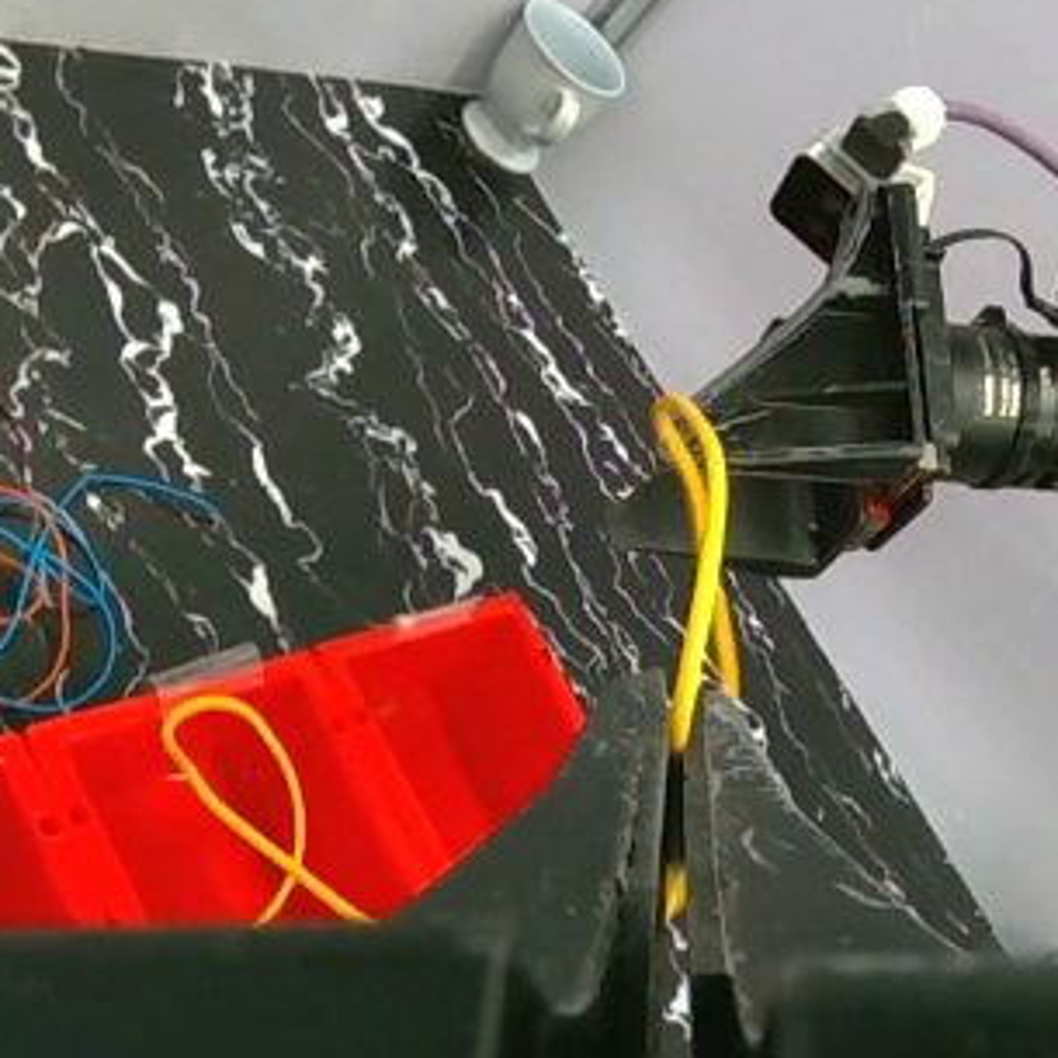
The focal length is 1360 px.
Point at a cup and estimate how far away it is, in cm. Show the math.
Position in the image: (553, 71)
Endpoints: (502, 169), (588, 22)
Span in the image = √((588 - 502)² + (169 - 22)²) = 170 px
Real span ≈ 11.9 cm
Depth = focal length × real span / span in the image = 1360 × 11.9 / 170 = 95.2 cm
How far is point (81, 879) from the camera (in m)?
0.44
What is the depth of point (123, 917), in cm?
43.9
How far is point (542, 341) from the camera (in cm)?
89.9
